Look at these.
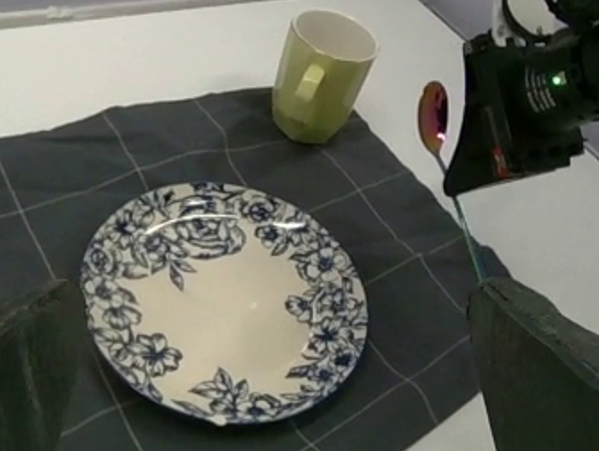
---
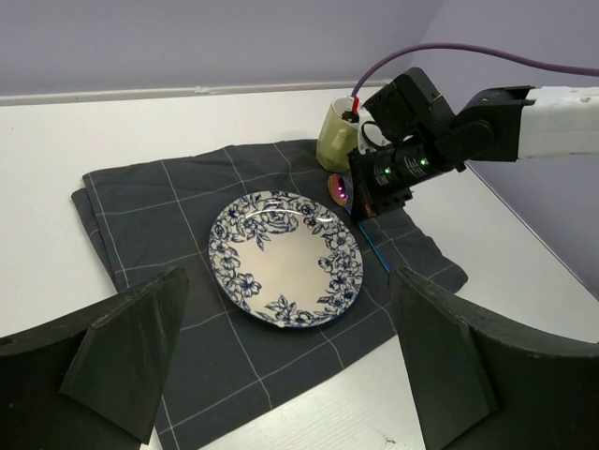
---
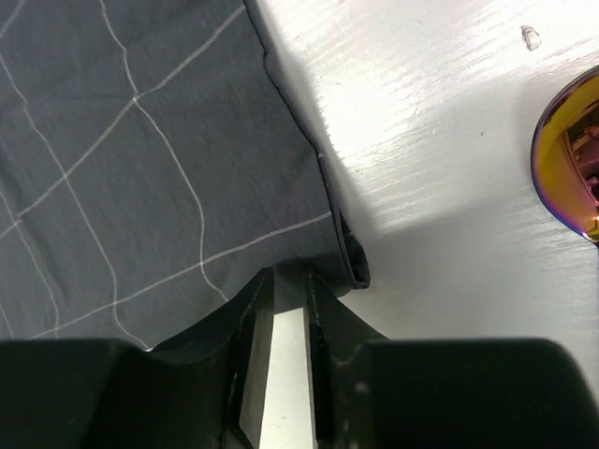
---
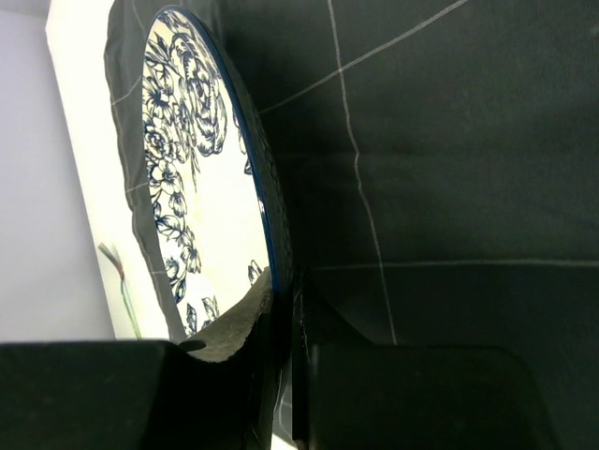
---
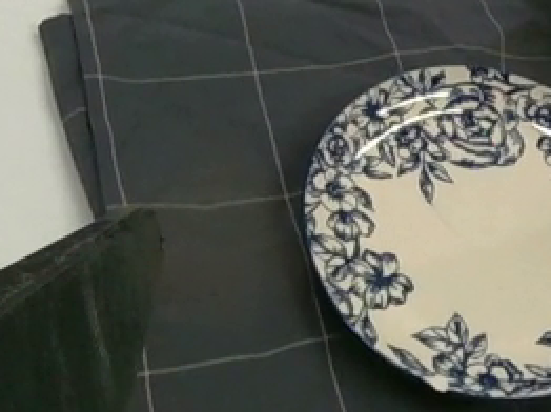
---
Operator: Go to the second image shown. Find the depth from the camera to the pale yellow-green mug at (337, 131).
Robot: 57.2 centimeters.
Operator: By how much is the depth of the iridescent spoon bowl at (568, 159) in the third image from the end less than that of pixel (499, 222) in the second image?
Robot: 62.3 centimeters.
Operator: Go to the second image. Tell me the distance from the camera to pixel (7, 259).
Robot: 39.3 centimeters.
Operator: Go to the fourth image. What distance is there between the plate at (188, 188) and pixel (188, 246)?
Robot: 4.5 centimeters.
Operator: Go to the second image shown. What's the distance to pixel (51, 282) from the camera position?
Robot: 39.3 centimeters.
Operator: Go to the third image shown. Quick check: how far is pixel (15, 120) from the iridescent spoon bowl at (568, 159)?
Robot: 30.2 centimeters.
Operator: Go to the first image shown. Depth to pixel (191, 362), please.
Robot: 48.4 centimeters.
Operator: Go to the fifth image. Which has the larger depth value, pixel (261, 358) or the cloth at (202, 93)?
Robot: The cloth at (202, 93).
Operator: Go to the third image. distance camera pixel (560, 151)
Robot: 10.0 centimeters.
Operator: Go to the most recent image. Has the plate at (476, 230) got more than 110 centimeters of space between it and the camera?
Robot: No.
